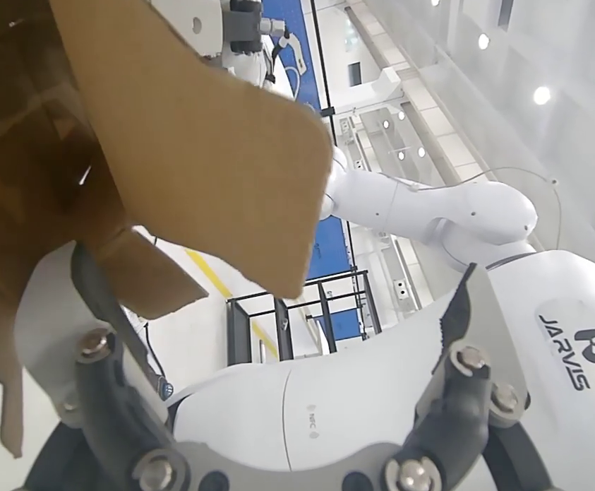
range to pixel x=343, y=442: 39 centimeters.
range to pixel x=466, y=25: 453 centimeters.
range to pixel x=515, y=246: 46 centimeters.
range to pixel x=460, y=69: 490 centimeters.
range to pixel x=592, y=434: 27 centimeters.
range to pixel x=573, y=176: 377 centimeters.
